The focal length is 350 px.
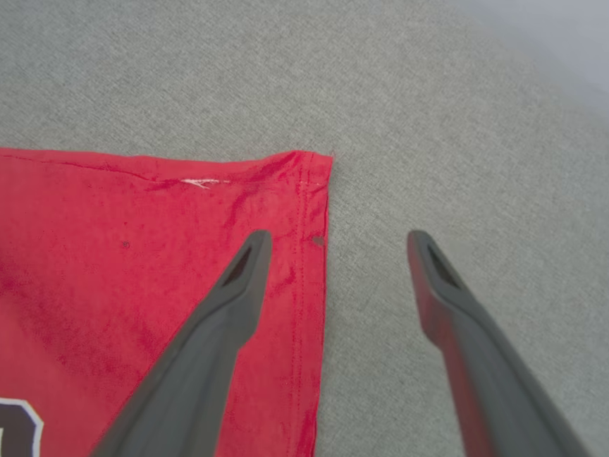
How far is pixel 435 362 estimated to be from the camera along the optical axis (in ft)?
0.70

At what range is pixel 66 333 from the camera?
7.82 inches

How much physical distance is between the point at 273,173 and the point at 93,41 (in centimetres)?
14.6

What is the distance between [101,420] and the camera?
19.2 centimetres

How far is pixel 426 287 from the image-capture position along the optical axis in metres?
0.08

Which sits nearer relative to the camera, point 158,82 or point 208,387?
point 208,387

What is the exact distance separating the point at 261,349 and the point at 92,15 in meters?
0.24

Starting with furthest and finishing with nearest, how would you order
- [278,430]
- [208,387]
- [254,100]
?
[254,100]
[278,430]
[208,387]

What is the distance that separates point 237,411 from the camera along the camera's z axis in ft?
0.65

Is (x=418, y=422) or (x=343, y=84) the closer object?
(x=418, y=422)

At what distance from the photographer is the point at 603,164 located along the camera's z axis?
0.26 m

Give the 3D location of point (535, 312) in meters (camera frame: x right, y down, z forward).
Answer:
(0.158, 0.058, 0.225)

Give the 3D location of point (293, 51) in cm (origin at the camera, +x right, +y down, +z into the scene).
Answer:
(-0.8, -12.5, 24.1)

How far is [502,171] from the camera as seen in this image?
241mm

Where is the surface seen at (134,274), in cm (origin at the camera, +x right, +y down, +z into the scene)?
(-9.7, 2.6, 20.6)

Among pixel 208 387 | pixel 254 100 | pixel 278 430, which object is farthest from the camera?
pixel 254 100

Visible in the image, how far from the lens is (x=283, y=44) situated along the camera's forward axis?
242 millimetres

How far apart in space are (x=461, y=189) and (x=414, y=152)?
4.2cm

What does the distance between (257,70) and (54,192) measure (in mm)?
145

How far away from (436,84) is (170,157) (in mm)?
196

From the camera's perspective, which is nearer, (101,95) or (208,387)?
(208,387)

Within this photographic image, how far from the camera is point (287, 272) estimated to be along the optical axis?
21.0 centimetres

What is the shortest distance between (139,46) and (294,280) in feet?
0.60
